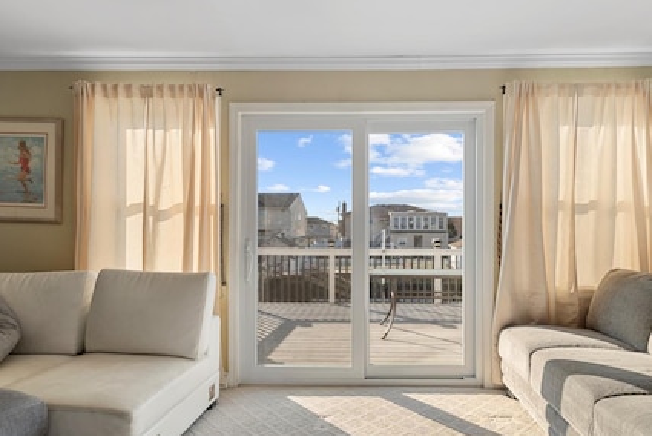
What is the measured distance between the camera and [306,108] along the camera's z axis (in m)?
3.43

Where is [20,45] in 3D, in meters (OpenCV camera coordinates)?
(-2.06, -1.17, 3.37)

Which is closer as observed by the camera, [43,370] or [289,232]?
[43,370]

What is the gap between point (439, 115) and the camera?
340cm

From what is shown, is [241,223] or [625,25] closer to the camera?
[625,25]

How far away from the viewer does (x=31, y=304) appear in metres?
2.92

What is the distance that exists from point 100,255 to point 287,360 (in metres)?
1.55

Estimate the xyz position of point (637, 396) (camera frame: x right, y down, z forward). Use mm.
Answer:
(1245, 714, 1673)

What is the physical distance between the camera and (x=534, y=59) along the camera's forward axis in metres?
3.20

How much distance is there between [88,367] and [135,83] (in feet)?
6.84

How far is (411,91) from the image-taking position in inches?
132

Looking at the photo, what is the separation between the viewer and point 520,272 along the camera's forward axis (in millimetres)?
3071

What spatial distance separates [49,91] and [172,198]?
1.27 m

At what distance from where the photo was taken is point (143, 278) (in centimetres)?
297

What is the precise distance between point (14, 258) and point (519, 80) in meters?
3.96

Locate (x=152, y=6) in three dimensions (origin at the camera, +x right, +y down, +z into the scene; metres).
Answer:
(-0.97, -1.19, 2.74)

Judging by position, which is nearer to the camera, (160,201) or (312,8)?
(312,8)

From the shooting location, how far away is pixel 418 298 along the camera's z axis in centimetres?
344

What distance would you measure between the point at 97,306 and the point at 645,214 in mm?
3667

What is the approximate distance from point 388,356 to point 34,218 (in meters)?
2.86

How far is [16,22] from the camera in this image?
301cm
